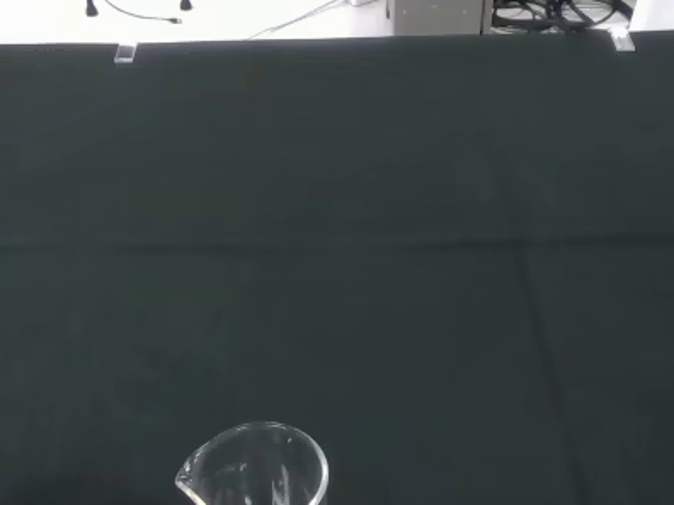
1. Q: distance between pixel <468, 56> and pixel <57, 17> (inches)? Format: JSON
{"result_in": 76.0}
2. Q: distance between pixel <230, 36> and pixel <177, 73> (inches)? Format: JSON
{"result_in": 68.1}
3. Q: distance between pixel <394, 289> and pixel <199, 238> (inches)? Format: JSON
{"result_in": 6.3}
